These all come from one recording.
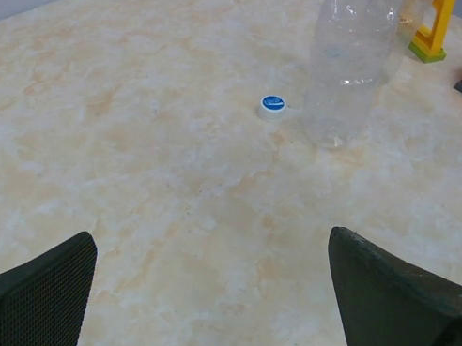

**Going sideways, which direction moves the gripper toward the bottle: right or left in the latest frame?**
right

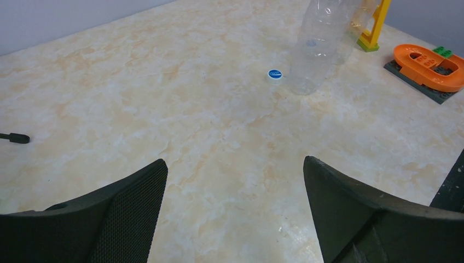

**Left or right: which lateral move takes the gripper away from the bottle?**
left

